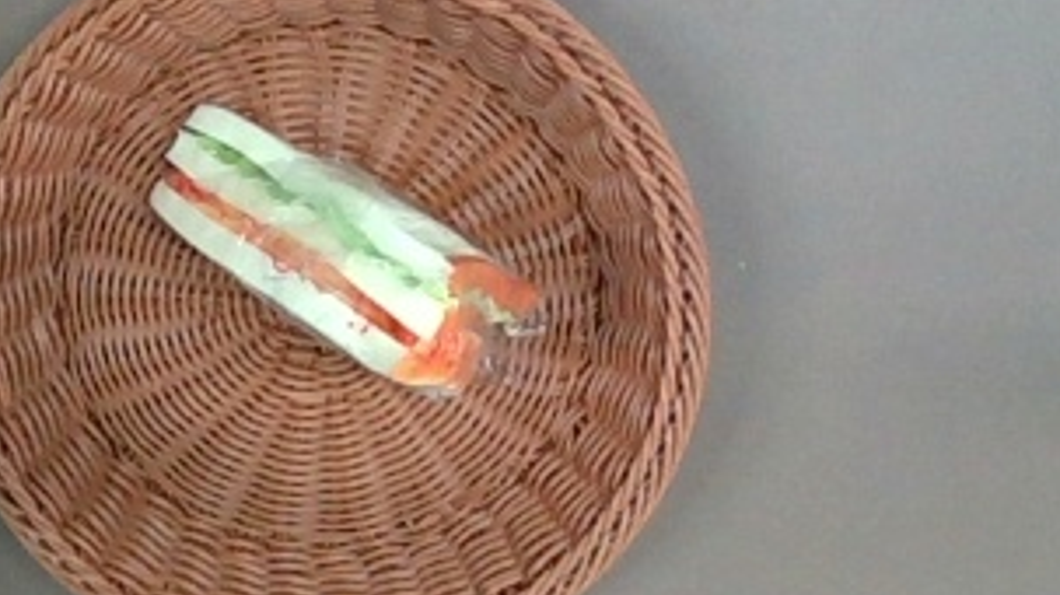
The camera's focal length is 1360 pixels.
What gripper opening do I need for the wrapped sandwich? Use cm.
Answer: about 5.2 cm
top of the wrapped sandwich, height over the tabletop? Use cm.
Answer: about 12.8 cm
